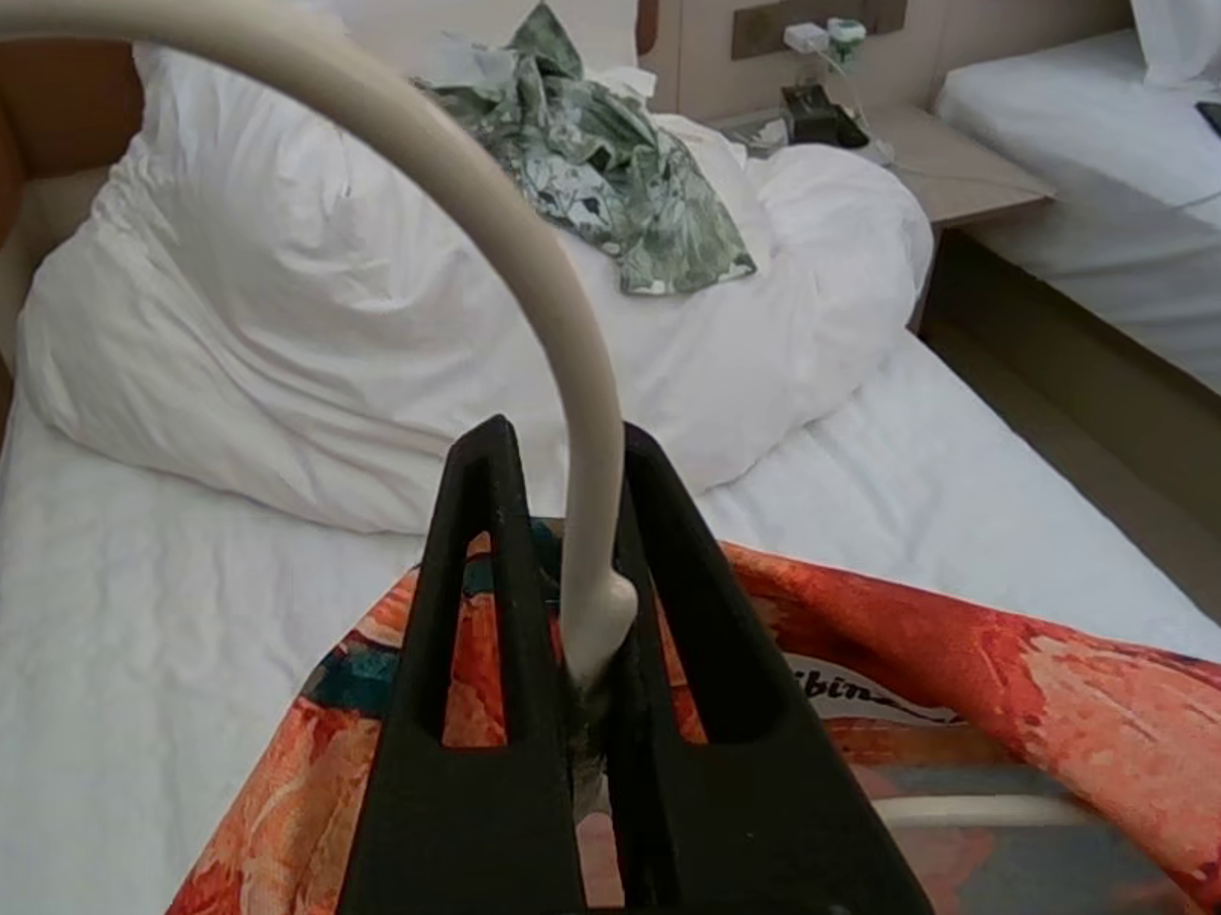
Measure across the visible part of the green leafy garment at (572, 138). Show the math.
True size ≈ 34.7 cm
Endpoints: (484, 47), (712, 283)
Size in pixels = sqrt((712 - 484)^2 + (283 - 47)^2) = 328 px
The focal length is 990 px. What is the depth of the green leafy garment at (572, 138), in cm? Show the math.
Distance = focal length * true size / size in pixels = 990 * 34.7 / 328 = 104.7 cm
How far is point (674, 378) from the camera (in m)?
1.03
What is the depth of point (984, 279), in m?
2.00
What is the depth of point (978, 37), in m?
1.97
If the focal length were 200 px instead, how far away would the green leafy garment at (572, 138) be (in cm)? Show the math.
Distance = focal length * true size / size in pixels = 200 * 34.7 / 328 = 21.2 cm
